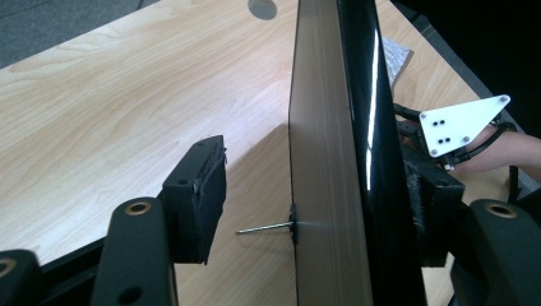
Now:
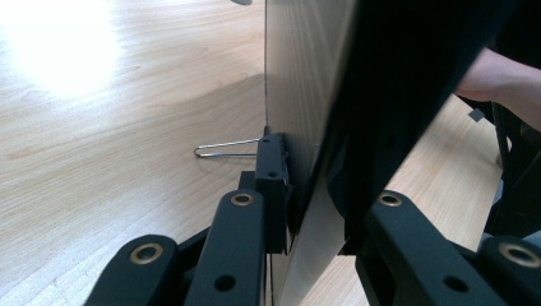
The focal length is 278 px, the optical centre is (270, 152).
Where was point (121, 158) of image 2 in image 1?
hidden
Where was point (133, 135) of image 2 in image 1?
hidden
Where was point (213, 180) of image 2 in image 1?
[251, 254]
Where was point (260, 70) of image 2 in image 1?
[285, 118]
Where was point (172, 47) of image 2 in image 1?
[204, 108]
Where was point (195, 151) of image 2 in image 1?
[235, 228]
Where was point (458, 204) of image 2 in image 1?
hidden
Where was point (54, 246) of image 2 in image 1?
out of view
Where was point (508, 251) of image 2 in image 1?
on the gripper
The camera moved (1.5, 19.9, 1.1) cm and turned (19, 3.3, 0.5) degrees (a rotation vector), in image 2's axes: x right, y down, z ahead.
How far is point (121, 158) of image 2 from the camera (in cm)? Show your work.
Same point in image 1: hidden, so can't triangulate
Depth ≈ 24.6 cm
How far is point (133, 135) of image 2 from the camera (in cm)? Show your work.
Same point in image 1: hidden, so can't triangulate
Depth ≈ 26.3 cm
